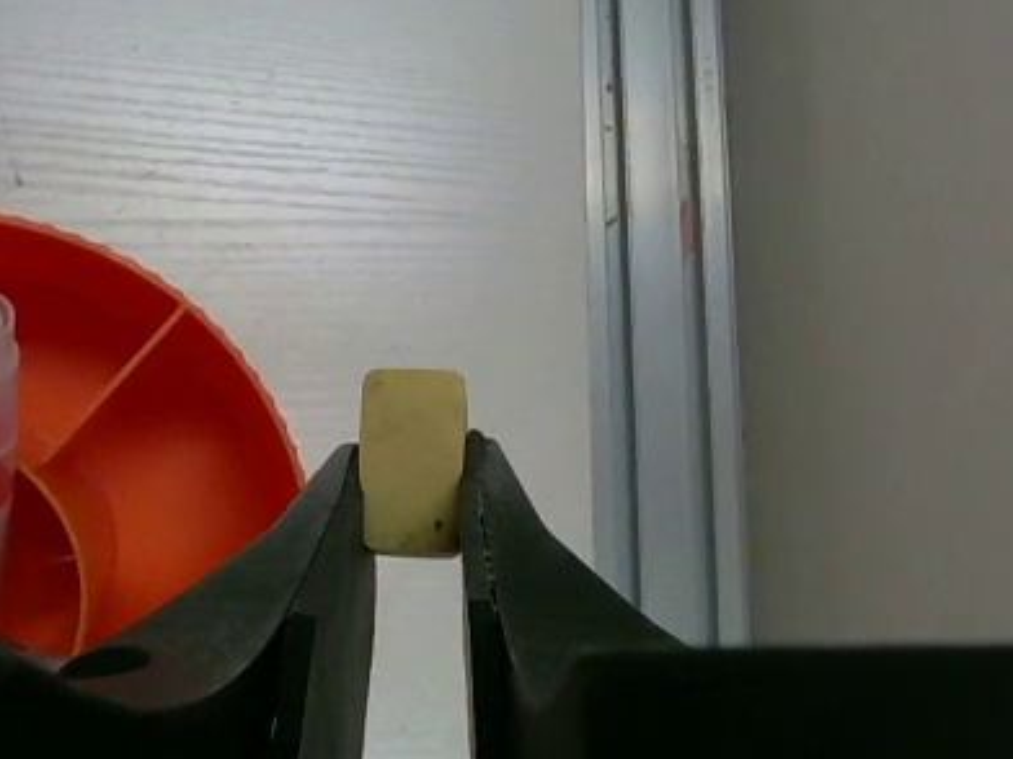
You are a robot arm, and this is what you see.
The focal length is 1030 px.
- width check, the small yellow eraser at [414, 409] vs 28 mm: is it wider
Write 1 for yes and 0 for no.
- 0
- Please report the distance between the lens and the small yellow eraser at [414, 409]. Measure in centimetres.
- Somewhere near 13.1 cm.
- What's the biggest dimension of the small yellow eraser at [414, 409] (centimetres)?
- Looks like 2.3 cm.
